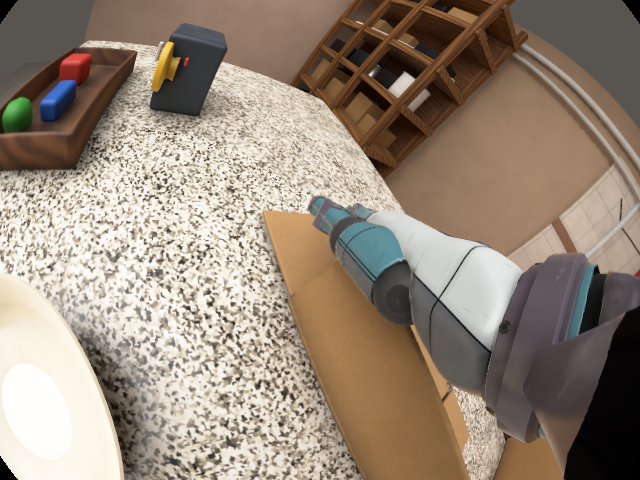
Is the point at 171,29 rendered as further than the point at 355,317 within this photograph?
Yes

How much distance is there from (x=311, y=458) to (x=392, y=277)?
187mm

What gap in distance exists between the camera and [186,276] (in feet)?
0.594

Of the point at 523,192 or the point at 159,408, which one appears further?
the point at 523,192

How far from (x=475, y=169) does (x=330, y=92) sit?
166.3cm

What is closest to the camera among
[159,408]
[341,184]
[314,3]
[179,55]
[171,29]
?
[159,408]

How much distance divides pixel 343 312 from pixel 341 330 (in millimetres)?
16

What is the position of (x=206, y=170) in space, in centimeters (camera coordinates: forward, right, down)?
(26.3, -14.5, -8.9)

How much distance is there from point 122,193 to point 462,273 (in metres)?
0.280

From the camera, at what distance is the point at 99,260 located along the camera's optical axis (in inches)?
5.25

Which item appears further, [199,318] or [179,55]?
[179,55]

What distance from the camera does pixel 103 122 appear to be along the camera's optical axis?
0.190 metres

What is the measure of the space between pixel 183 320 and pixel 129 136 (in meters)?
0.249

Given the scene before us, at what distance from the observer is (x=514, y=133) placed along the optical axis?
1394mm

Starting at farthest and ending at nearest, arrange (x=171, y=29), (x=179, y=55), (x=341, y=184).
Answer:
1. (x=171, y=29)
2. (x=341, y=184)
3. (x=179, y=55)

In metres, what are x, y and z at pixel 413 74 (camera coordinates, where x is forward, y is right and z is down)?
(1.835, 0.961, -1.702)

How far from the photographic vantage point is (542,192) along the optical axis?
1.263 metres

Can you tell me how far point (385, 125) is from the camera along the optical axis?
1595 mm

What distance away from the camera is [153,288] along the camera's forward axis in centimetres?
15.6

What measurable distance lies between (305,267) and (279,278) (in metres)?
0.032

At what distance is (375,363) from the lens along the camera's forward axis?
147mm

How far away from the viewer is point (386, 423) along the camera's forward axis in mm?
134

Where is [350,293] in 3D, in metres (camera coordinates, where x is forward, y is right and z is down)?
(0.167, 0.022, 0.039)
